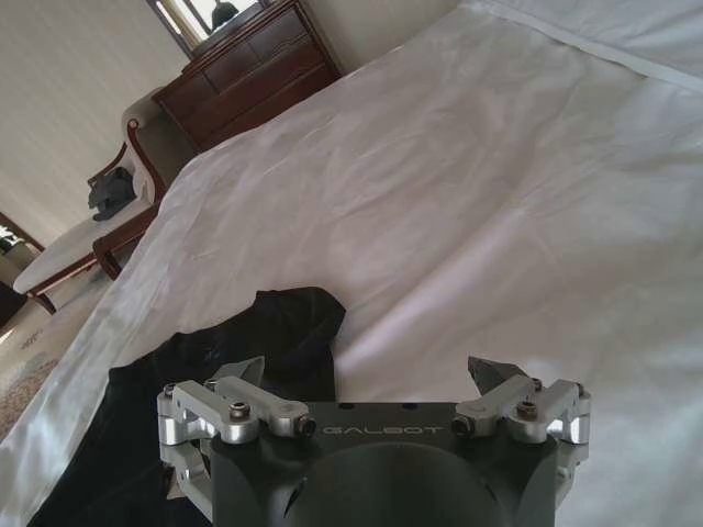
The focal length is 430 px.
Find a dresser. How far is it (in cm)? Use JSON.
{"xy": [271, 63], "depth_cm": 274.2}
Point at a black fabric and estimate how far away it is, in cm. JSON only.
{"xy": [113, 189], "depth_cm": 317.0}
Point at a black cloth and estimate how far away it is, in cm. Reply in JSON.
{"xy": [113, 483], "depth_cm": 46.9}
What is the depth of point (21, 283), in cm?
341.0
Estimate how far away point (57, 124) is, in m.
3.41
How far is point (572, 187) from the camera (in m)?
0.44
